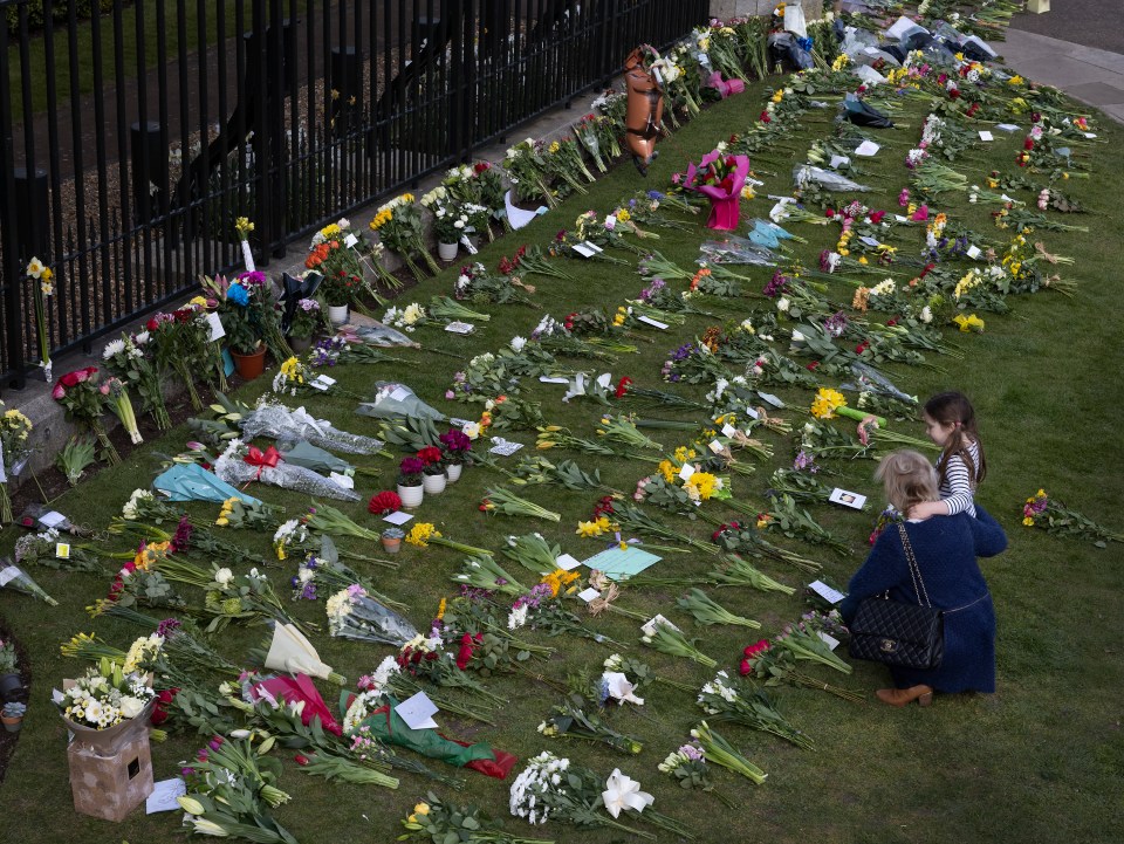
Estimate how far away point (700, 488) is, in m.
7.40
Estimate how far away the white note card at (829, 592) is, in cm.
659.8
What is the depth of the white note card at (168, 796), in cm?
524.2
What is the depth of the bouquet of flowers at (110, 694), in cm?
503.9
